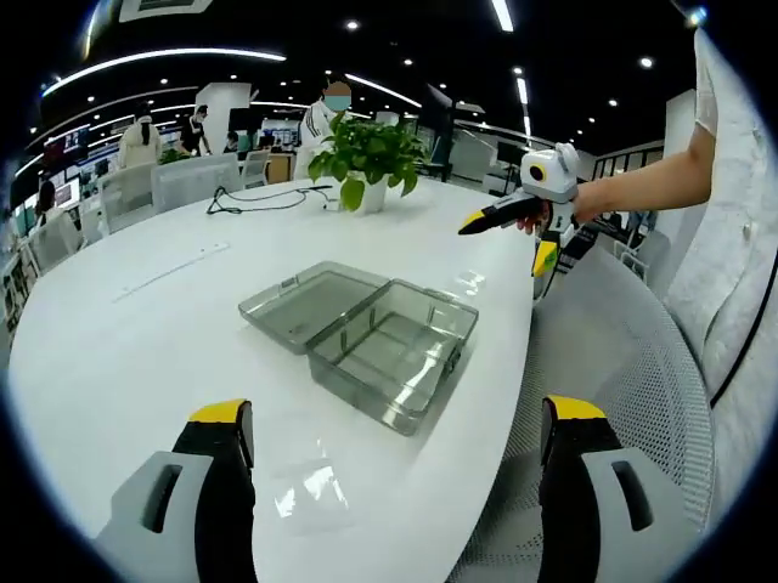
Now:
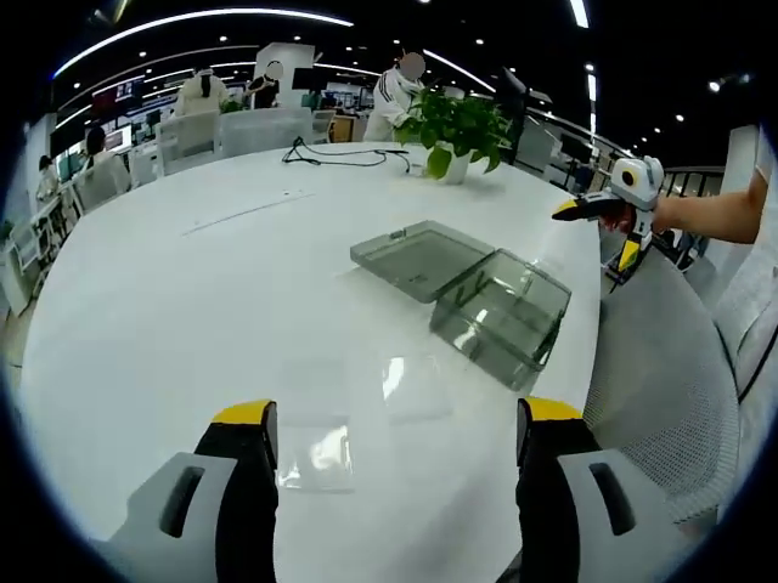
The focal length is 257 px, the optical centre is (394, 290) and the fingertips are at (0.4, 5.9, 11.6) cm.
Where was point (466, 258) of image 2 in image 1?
[358, 295]
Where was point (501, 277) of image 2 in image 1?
[401, 309]
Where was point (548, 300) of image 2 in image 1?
[454, 325]
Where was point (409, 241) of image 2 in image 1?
[303, 286]
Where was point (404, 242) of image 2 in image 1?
[297, 289]
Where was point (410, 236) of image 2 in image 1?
[304, 281]
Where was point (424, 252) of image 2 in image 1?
[318, 296]
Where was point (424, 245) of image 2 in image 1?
[320, 289]
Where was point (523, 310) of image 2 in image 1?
[426, 340]
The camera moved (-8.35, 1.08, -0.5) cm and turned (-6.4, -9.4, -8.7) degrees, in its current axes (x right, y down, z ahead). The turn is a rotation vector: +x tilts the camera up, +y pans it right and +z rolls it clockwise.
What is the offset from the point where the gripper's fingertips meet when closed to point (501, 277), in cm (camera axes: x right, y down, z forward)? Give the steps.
Same point in image 1: (401, 309)
Lens distortion: too large to triangulate
Estimated depth ≈ 32.8 cm
Right of the camera ≈ 14.6 cm
Down from the camera ≈ -1.7 cm
Offset = (right, down, depth) - fingertips = (14.6, -1.7, 32.8) - (0.4, 5.9, 11.6) = (14.2, -7.6, 21.2) cm
Between the fingers? no
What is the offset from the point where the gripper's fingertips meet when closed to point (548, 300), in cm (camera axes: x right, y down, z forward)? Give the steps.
Same point in image 1: (454, 325)
Lens distortion: too large to triangulate
Estimated depth ≈ 28.8 cm
Right of the camera ≈ 20.0 cm
Down from the camera ≈ 1.3 cm
Offset = (right, down, depth) - fingertips = (20.0, 1.3, 28.8) - (0.4, 5.9, 11.6) = (19.6, -4.6, 17.2) cm
Between the fingers? no
